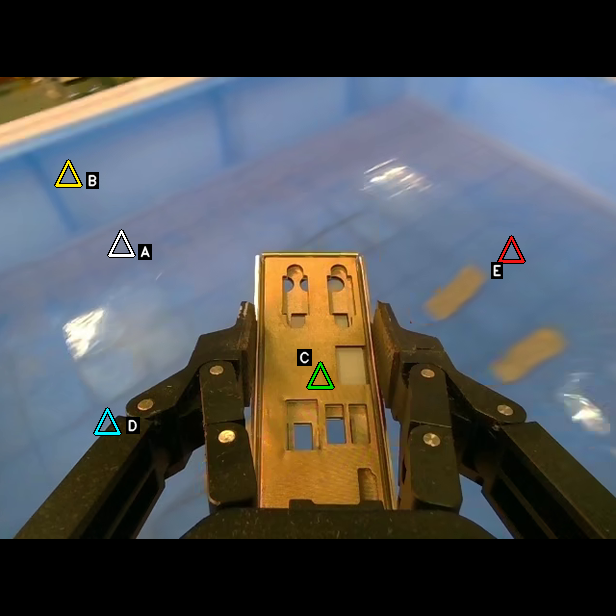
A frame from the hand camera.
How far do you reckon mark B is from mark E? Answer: roughly 30.5 centimeters
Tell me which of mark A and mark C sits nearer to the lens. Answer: mark C
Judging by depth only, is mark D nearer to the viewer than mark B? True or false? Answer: true
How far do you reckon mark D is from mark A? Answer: roughly 13.8 centimeters
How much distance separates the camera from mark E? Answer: roughly 29.1 centimeters
